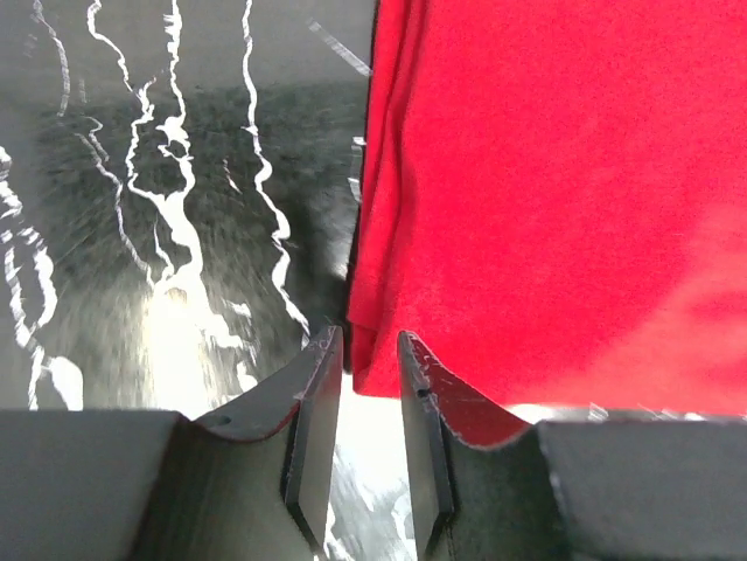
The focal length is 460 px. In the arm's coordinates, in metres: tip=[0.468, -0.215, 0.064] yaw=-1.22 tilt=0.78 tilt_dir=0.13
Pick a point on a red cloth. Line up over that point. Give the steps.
Red cloth: at (553, 213)
Going straight down, the gripper lands at: (349, 321)
Error right in the picture ~ 0.084 m
Error up in the picture ~ 0.046 m
Picture right, in the arm's axes = (cos(yaw), sin(yaw)) = (cos(-1.22), sin(-1.22)) = (0.344, -0.939)
Picture up, in the arm's axes = (-sin(yaw), cos(yaw)) = (0.939, 0.344)
Move = error right * picture right + error up * picture up = 0.084 * (0.344, -0.939) + 0.046 * (0.939, 0.344) = (0.072, -0.063) m
New position = tip + move = (0.468, -0.215) + (0.072, -0.063) = (0.540, -0.278) m
Length of the move = sqrt(0.072**2 + (-0.063)**2) = 0.096 m
Lined up already (within 0.02 m)? 0.096 >= 0.02, so no
